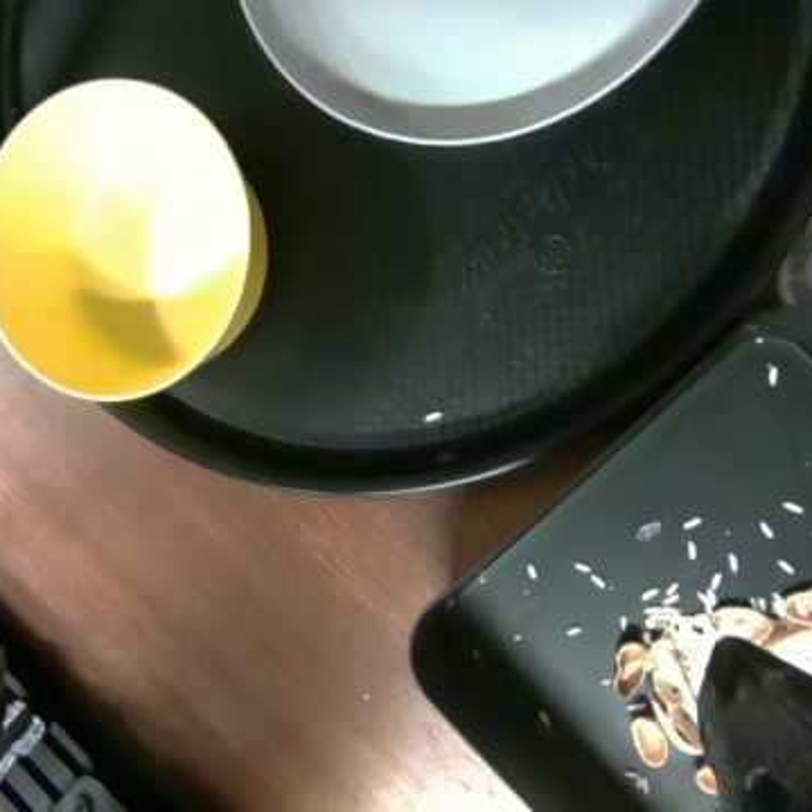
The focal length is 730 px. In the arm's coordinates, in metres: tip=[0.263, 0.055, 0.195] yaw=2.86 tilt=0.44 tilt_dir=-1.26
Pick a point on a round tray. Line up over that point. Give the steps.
Round tray: at (513, 278)
Going straight down, the gripper lands at: (477, 468)
Offset right in the image ≈ 0.011 m
Offset up in the image ≈ 0.072 m
Image right, in the arm's axes = (cos(yaw), sin(yaw)) = (cos(2.86), sin(2.86)) = (-0.961, 0.278)
Image up, in the arm's axes = (-sin(yaw), cos(yaw)) = (-0.278, -0.961)
Move = offset right × image right + offset up × image up = 0.011 × (-0.961, 0.278) + 0.072 × (-0.278, -0.961) = (-0.031, -0.066) m
Target = tip + move = (0.263, 0.055) + (-0.031, -0.066) = (0.232, -0.011) m
Distance to move = √((-0.031)² + (-0.066)²) = 0.073 m
Lined up already (within 0.02 m)? 0.073 ≥ 0.02, so no
